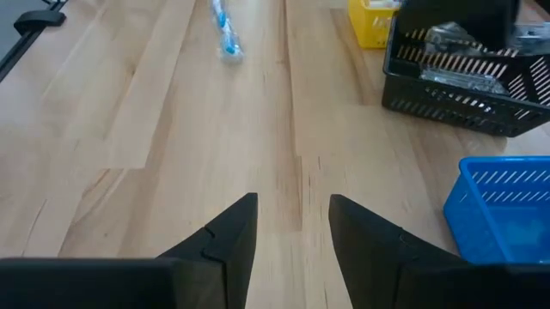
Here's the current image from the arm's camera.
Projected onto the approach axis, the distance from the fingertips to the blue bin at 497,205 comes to 10 centimetres.
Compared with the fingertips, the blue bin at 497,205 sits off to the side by 17 centimetres to the right.
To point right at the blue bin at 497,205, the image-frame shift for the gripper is down.
